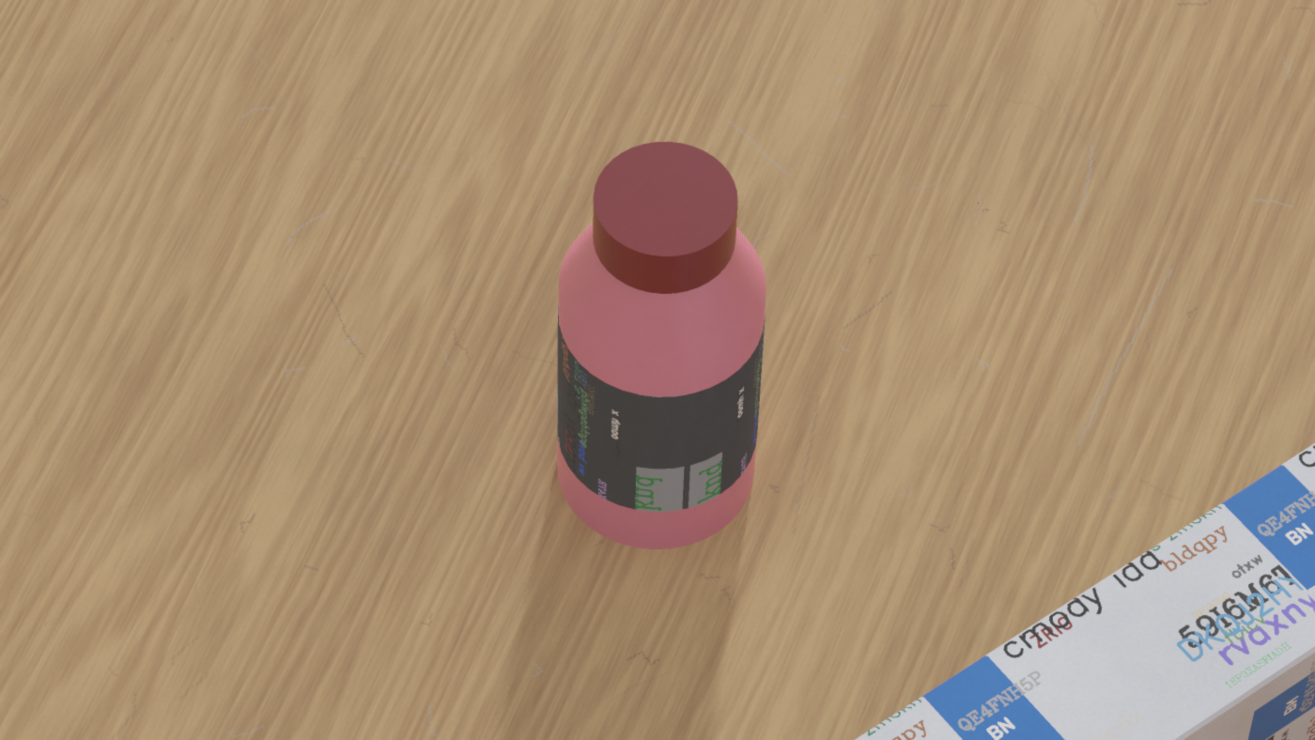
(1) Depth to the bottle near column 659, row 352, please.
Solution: 1.035 m
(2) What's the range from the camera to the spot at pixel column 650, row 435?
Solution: 1.057 m
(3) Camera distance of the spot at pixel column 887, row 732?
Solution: 1.017 m
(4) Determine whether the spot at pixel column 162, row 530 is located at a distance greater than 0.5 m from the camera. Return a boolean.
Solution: true
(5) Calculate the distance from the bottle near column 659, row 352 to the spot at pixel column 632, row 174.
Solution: 0.038 m
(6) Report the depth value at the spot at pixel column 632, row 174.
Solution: 1.029 m
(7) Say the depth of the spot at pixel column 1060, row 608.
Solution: 1.035 m
